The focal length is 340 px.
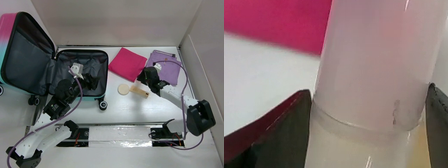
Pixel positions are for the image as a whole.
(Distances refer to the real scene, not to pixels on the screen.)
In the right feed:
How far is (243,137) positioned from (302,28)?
0.193 m

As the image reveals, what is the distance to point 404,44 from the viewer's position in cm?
12.4

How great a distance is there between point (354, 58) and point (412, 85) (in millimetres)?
26

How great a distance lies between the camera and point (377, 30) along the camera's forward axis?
0.123 meters

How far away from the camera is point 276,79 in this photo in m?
0.325

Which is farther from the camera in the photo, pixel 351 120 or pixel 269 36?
pixel 269 36

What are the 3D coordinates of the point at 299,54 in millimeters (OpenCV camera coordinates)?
(-32, -26, 309)

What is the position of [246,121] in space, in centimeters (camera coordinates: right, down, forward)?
(-8.5, 3.6, 34.8)

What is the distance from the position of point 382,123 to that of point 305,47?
0.534ft

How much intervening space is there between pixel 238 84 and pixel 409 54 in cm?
25.4

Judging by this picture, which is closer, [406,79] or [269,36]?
[406,79]

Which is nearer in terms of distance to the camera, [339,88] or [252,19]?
[339,88]

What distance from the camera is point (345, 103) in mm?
135

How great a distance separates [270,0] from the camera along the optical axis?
0.957 feet

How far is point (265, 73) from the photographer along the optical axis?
1.088 ft

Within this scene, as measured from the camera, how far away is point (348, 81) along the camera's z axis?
0.436 ft

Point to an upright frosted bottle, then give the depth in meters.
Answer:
(379, 77), 0.128 meters

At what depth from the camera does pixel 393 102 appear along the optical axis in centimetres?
13.2
